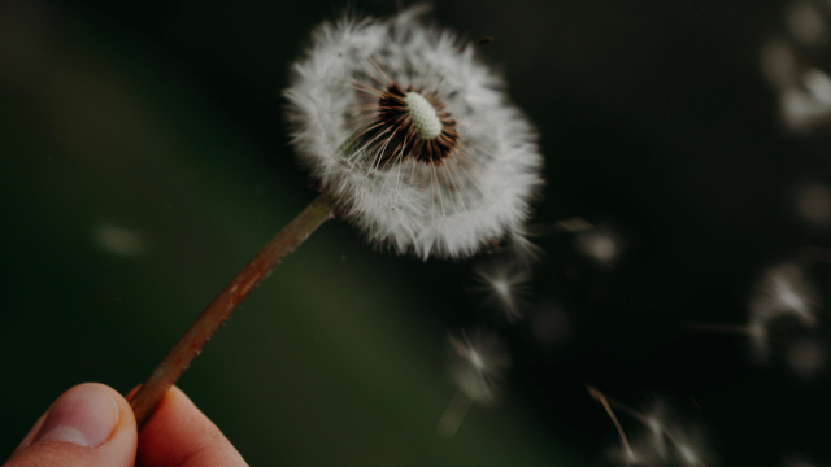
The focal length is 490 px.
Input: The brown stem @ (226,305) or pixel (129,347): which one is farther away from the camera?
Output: pixel (129,347)
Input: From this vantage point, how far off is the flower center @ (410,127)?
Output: 8.8 cm
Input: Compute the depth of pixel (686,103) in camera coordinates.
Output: 13.0 cm
